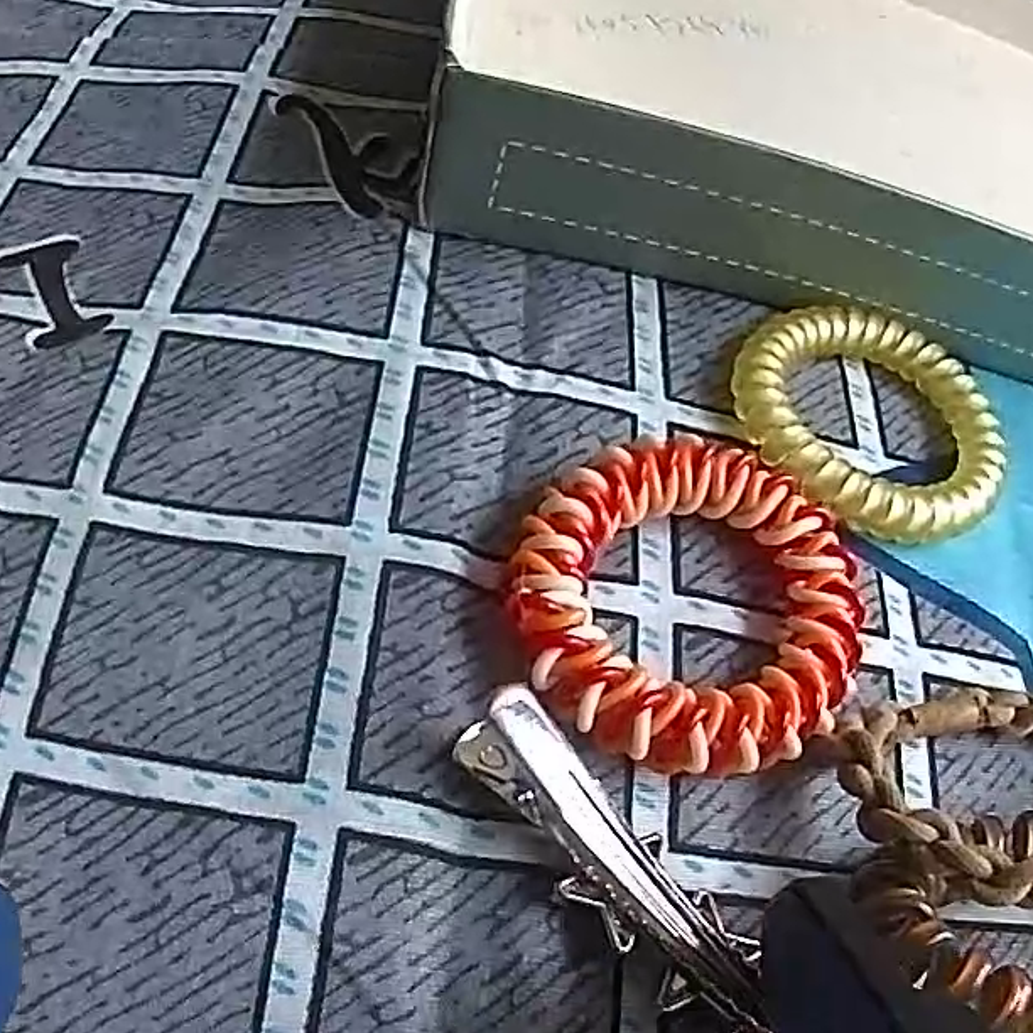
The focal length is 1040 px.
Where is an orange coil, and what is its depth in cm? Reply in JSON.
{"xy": [640, 714], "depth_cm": 12.8}
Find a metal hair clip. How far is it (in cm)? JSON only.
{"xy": [519, 745], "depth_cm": 12.7}
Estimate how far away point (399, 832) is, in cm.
12.8
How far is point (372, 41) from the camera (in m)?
0.227
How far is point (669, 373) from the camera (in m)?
0.176
